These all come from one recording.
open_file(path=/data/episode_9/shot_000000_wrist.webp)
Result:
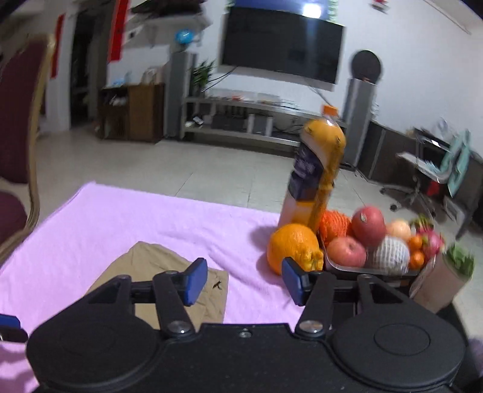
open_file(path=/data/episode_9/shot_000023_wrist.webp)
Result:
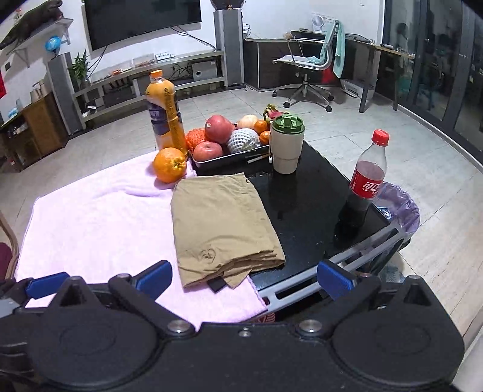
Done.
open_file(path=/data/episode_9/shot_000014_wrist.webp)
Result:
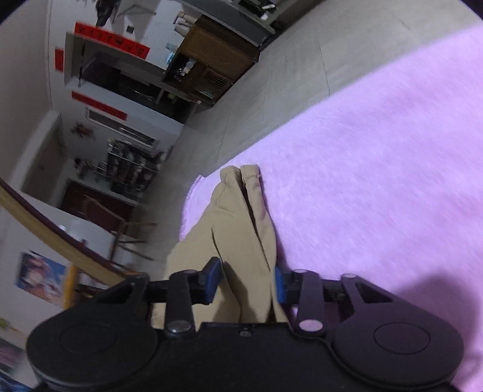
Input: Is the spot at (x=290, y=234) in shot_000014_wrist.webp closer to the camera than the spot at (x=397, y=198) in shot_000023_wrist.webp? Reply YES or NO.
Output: YES
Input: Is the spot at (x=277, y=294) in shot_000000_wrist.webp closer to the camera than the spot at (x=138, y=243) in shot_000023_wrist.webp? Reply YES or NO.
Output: YES
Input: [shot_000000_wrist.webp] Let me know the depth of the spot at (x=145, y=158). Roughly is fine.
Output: approximately 1.8 meters
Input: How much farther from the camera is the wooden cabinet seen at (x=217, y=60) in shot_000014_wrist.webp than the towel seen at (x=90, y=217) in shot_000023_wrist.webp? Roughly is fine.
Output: 1.2 meters
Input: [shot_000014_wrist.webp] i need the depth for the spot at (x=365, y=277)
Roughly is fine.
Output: approximately 0.1 meters
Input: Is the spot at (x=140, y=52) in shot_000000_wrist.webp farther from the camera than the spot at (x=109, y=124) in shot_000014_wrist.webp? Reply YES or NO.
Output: NO
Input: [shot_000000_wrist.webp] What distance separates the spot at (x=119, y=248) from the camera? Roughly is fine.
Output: approximately 0.4 meters
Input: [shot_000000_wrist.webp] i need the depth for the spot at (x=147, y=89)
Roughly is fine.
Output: approximately 1.8 meters
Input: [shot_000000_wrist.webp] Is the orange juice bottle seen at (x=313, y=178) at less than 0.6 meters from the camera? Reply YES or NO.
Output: YES
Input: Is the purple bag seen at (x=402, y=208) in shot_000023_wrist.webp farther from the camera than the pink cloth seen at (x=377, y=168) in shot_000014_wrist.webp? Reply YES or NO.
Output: YES
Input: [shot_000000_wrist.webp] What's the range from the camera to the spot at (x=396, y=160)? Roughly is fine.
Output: approximately 1.8 meters
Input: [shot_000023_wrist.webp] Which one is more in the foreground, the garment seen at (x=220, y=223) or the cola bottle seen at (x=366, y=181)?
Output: the cola bottle
